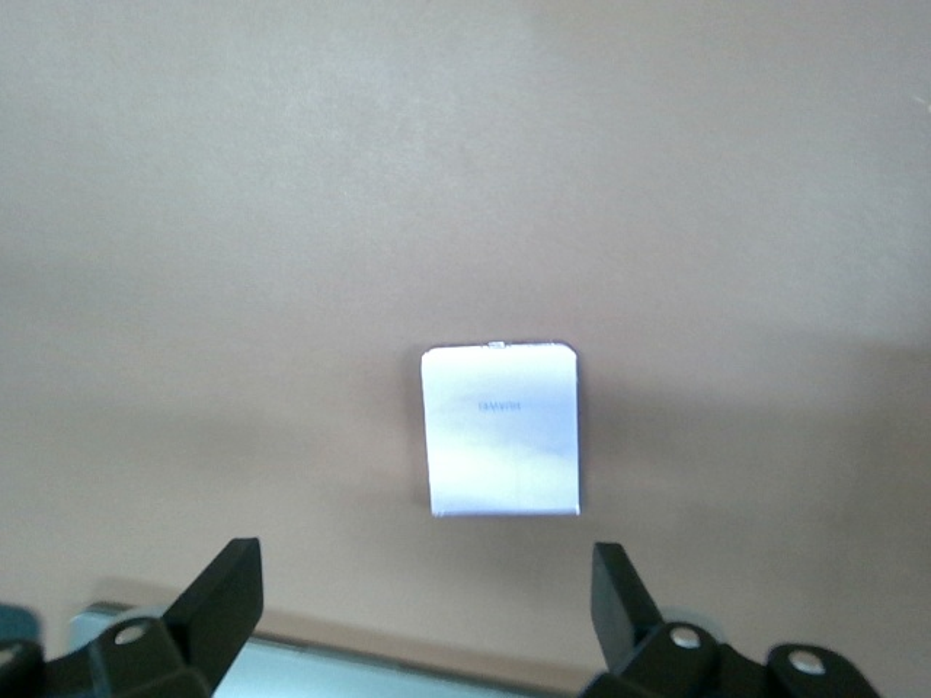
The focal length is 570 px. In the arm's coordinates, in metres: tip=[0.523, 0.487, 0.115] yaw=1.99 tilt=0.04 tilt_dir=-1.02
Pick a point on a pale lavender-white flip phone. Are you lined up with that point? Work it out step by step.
Pale lavender-white flip phone: at (502, 429)
Going straight down, the gripper lands at: (453, 447)
Error right in the picture ≈ 0.024 m
Error up in the picture ≈ 0.009 m
Picture right, in the arm's axes = (cos(yaw), sin(yaw)) = (cos(1.99), sin(1.99)) = (-0.407, 0.913)
Picture up, in the arm's axes = (-sin(yaw), cos(yaw)) = (-0.913, -0.407)
Move = error right · picture right + error up · picture up = 0.024 · (-0.407, 0.913) + 0.009 · (-0.913, -0.407) = (-0.018, 0.018) m
New position = tip + move = (0.523, 0.487) + (-0.018, 0.018) = (0.505, 0.505) m
Length of the move = √((-0.018)² + 0.018²) = 0.025 m
Lined up (within 0.02 m)? 0.025 ≥ 0.02, so no
